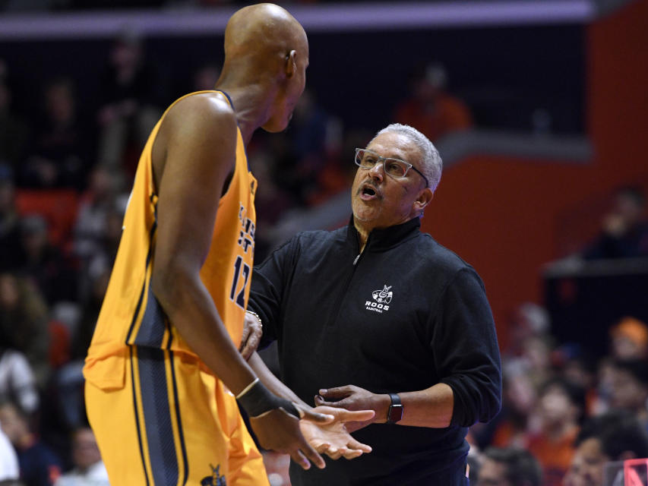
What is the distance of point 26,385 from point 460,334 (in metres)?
11.2

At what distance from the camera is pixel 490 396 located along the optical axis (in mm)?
6944

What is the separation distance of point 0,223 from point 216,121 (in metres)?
16.4

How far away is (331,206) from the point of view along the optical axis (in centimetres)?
2177

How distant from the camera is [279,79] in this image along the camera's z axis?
6156 millimetres

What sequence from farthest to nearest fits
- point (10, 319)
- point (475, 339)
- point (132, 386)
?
point (10, 319) > point (475, 339) > point (132, 386)

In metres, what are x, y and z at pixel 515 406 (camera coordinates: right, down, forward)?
(1.42, 1.21, 15.69)

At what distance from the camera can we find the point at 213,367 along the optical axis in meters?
5.51

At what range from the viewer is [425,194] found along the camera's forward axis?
7.76 m

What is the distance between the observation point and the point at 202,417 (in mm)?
5675

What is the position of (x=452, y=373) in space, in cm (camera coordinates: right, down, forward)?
(42, 43, 701)

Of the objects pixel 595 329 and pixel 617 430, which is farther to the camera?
pixel 595 329

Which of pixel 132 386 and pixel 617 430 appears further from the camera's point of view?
pixel 617 430

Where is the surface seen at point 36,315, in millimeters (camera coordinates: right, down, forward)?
(-2590, 653, 19069)

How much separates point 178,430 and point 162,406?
8cm

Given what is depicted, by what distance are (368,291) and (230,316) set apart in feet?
4.87

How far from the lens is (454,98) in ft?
82.6

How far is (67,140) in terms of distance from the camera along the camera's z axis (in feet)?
80.5

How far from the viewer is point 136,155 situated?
24.8 m

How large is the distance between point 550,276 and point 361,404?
15.2m

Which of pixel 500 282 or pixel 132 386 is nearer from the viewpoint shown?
pixel 132 386

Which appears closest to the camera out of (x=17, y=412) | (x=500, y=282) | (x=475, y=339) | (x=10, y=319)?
(x=475, y=339)

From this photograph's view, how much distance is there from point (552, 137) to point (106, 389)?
735 inches
